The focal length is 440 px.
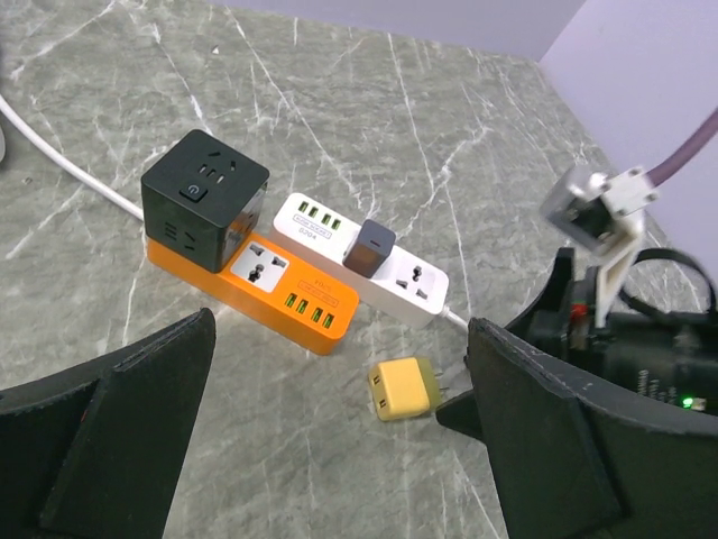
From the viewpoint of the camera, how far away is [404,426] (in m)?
0.34

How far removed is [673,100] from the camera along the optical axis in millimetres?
647

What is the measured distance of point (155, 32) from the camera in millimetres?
460

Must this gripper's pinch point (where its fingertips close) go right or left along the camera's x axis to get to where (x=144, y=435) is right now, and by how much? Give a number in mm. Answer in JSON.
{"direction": "left", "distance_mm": 43}

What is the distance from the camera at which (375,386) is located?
0.33 meters

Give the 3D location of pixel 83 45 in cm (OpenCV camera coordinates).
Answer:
(-26.0, -21.5, 41.2)

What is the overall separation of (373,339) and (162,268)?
174mm

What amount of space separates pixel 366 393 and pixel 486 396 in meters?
0.22

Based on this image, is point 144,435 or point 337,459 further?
point 337,459

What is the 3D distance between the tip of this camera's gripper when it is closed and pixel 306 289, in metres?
0.18

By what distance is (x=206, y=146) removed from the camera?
0.28m

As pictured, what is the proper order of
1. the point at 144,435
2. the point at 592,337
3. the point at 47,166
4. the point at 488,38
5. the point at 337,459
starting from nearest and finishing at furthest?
the point at 144,435
the point at 592,337
the point at 337,459
the point at 47,166
the point at 488,38

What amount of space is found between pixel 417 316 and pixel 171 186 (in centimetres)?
21.6

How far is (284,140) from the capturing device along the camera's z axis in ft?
1.47

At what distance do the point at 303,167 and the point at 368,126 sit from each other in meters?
0.12

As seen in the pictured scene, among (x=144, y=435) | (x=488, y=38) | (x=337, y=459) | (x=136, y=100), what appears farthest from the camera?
(x=488, y=38)

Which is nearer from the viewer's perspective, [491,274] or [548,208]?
[548,208]

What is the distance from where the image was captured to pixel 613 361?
0.22 meters

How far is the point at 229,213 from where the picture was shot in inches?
10.43

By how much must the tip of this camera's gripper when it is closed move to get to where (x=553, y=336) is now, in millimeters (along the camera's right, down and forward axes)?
(105, 15, 71)

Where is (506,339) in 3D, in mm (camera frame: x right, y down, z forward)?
(41, 18, 119)

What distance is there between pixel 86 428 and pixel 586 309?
0.23 metres

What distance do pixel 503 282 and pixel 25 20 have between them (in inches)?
20.55

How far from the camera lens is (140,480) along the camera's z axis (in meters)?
0.10

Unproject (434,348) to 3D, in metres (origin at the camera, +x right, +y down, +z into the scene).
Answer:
(0.068, 0.067, 0.385)

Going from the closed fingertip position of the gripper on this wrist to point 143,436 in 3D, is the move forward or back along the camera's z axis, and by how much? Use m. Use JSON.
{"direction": "back", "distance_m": 0.049}

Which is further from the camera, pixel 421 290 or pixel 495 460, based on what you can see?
pixel 421 290
